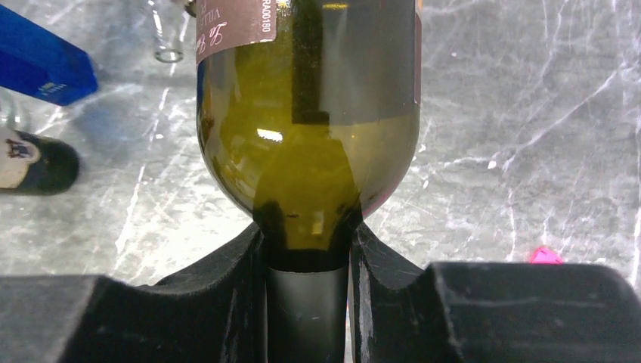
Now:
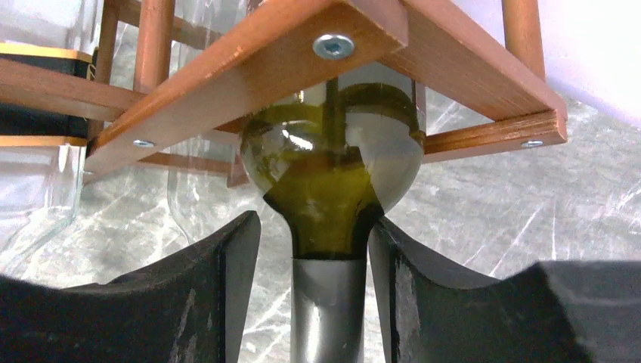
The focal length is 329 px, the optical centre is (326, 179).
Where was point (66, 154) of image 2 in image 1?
out of view
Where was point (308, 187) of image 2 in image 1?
moved
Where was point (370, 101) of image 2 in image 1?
moved
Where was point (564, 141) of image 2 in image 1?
out of view
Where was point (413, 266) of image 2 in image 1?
on the gripper
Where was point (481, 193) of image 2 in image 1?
out of view
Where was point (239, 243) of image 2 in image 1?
on the gripper
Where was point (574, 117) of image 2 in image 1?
out of view
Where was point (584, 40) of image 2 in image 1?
out of view
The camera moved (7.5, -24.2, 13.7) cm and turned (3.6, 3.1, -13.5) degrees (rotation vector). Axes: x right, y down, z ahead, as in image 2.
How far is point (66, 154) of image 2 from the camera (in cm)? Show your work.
Same point in image 1: out of view, so can't triangulate
Depth ≈ 14.0 cm
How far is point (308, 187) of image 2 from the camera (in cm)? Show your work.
Same point in image 1: it moved, so can't triangulate
Depth ≈ 10.9 cm
